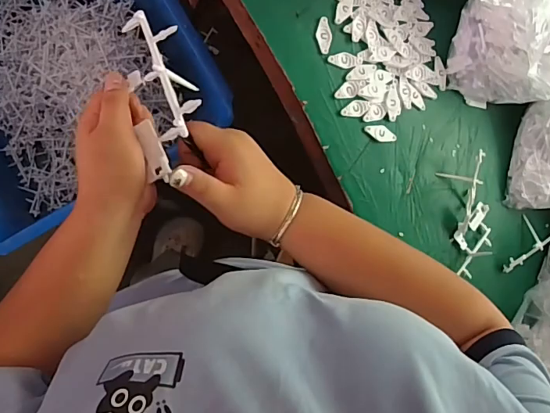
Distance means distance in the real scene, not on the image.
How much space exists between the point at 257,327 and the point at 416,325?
0.104 metres

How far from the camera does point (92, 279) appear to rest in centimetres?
35.3

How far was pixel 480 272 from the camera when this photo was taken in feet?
2.714

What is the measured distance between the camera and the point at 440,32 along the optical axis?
731 millimetres

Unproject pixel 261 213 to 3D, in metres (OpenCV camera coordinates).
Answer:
(-0.011, 0.005, 0.382)

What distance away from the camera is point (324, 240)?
0.389 m

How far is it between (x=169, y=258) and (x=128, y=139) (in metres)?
1.025

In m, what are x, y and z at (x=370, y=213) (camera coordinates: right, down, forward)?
(0.149, 0.010, 0.734)

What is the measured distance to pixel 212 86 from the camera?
0.927 meters

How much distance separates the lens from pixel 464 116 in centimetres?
77.9

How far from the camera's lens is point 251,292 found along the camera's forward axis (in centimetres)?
31.0

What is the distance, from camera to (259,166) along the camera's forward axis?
1.287 feet

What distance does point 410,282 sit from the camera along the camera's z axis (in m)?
0.382

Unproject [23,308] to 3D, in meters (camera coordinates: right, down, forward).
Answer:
(-0.200, 0.085, 0.344)

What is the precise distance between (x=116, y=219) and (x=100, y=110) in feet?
0.290
